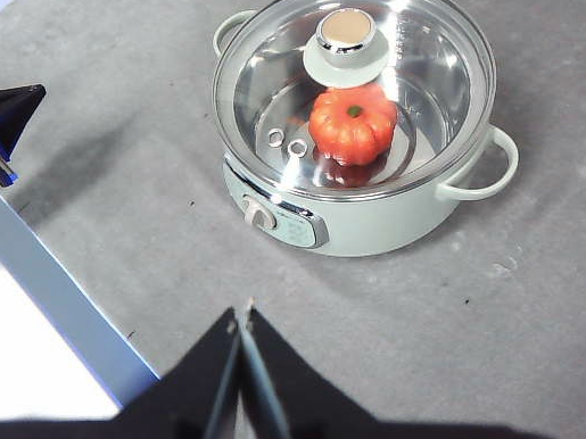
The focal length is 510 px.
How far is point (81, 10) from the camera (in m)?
0.757
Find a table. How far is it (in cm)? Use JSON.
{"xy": [151, 121], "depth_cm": 64.4}
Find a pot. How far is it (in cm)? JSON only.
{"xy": [368, 229], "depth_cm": 43.4}
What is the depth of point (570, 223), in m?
0.494
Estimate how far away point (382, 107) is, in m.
0.468
